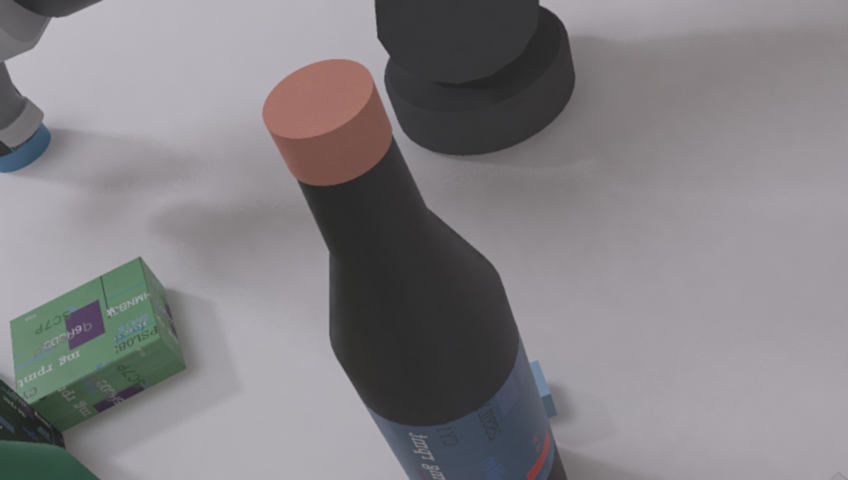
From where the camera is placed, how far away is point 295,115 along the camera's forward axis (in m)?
0.23

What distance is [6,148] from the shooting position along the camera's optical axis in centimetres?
64.9

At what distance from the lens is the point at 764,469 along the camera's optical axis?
0.38 meters

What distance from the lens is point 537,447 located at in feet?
1.12

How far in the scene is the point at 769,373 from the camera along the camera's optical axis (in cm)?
40.5

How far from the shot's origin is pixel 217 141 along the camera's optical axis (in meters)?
0.62

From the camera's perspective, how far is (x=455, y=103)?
527 mm

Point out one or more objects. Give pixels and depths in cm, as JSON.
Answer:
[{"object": "bottle", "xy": [408, 292], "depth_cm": 26.7}]

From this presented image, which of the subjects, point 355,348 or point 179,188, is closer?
point 355,348

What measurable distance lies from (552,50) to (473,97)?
5.5 centimetres

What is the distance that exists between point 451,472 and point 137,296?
9.75 inches

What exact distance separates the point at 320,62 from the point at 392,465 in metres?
0.24

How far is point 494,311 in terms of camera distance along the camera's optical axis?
288 mm

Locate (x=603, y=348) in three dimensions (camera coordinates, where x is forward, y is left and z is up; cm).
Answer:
(43.6, -8.5, -5.1)

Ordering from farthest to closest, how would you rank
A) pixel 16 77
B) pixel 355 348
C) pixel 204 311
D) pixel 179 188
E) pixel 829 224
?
pixel 16 77, pixel 179 188, pixel 204 311, pixel 829 224, pixel 355 348

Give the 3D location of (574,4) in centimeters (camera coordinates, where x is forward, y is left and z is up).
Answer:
(61.5, -10.1, 15.7)

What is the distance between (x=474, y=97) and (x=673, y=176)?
4.70 inches

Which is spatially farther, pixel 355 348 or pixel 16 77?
pixel 16 77
